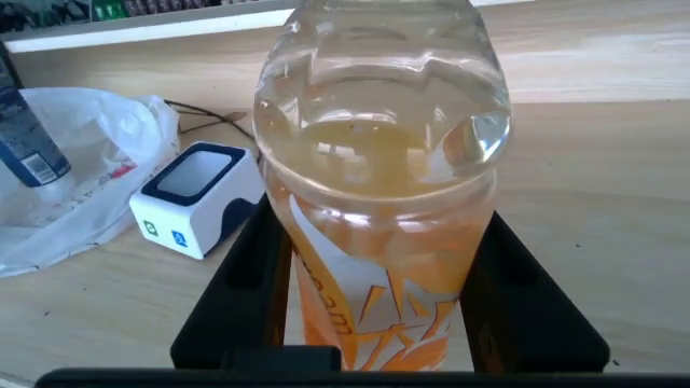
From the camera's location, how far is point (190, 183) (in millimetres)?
359

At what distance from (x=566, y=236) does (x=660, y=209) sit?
0.091 m

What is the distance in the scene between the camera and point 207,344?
2.68 inches

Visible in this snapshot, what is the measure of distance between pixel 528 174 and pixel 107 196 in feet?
1.576

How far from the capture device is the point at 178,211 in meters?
0.327

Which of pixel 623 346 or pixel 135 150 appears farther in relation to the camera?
pixel 135 150

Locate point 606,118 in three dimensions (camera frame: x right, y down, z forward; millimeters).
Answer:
(330, -98, 437)

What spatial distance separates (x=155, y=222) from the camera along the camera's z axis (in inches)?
13.86

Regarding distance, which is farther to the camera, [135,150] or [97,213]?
[135,150]

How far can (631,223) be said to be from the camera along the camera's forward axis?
1.002 ft

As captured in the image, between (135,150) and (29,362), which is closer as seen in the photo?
(29,362)

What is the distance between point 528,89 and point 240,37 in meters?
0.454

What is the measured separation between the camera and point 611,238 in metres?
0.297

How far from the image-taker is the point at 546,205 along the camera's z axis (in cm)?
33.7

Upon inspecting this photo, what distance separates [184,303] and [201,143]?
0.617ft

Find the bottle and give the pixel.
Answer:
[377, 216]

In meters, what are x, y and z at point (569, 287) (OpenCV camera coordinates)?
(0.174, 0.070, 0.269)

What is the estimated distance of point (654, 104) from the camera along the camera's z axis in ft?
1.451
